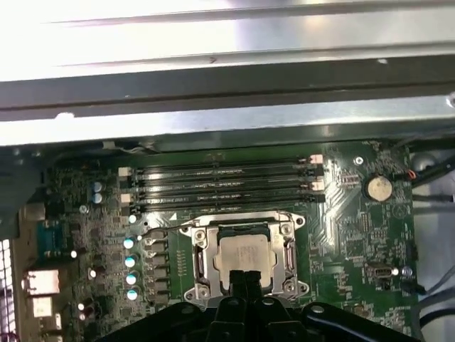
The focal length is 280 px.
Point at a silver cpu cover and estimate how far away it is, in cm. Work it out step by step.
Position in the image: (258, 242)
Endpoints: (193, 260), (295, 254)
Apparent span = sqrt((295 - 193)^2 + (260 - 254)^2) = 102 px
True span ≈ 8.2 cm
Depth = focal length * true span / apparent span = 280 * 8.2 / 102 = 22.5 cm
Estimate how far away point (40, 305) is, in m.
0.20
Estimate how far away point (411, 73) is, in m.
0.08
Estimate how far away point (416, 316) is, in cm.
22.3
